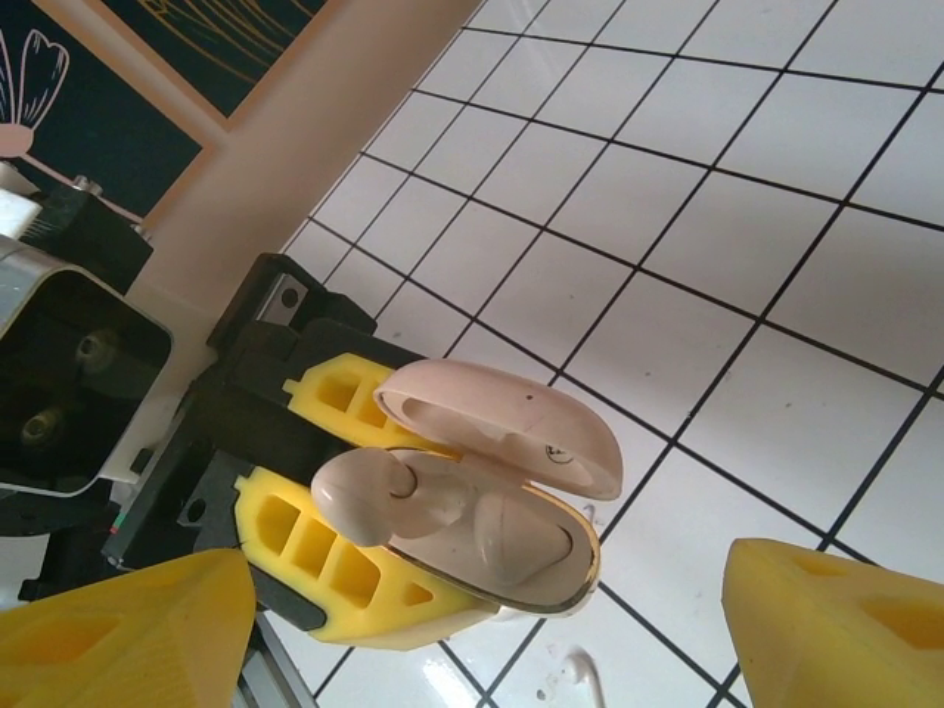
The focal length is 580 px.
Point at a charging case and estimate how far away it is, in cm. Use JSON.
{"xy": [519, 434], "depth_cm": 10.8}
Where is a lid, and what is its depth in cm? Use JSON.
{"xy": [493, 413], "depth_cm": 10.8}
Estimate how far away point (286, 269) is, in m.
0.176
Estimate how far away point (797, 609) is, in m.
0.072
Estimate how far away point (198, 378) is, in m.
0.163
